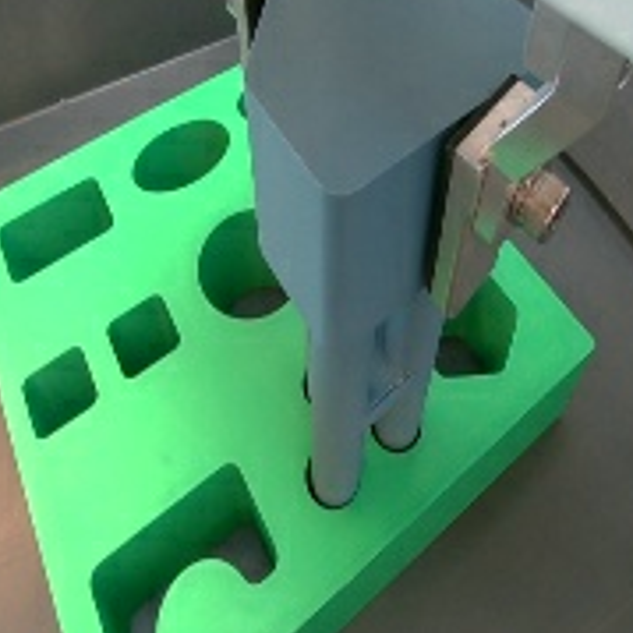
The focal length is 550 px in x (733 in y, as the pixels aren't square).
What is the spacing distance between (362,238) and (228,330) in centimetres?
15.1

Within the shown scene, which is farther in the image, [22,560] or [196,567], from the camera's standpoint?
[22,560]

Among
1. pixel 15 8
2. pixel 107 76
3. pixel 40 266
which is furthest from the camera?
pixel 107 76

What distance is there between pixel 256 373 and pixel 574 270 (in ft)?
0.669

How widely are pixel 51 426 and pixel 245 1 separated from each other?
0.618ft

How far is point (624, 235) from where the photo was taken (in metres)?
0.335

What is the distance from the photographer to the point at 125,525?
21.6cm

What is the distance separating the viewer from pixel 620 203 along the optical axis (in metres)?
0.333

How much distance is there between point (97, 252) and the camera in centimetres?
27.6

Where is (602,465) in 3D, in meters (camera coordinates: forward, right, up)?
(0.272, 0.144, -0.056)

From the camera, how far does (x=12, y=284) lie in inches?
10.58

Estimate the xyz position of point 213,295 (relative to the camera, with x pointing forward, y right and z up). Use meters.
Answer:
(0.298, -0.055, 0.009)

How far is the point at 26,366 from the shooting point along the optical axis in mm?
248

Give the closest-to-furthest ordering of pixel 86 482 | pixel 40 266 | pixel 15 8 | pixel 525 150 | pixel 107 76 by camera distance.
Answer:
1. pixel 525 150
2. pixel 86 482
3. pixel 40 266
4. pixel 15 8
5. pixel 107 76

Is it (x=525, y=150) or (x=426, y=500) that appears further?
(x=426, y=500)

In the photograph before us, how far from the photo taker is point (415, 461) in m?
0.223

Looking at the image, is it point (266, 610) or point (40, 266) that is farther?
point (40, 266)

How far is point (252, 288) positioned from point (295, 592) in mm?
151

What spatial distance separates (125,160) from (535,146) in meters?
0.254

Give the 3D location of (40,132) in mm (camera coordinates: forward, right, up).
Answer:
(390, -194, 98)

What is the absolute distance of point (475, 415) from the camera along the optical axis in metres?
0.231

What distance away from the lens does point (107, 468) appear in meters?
0.226
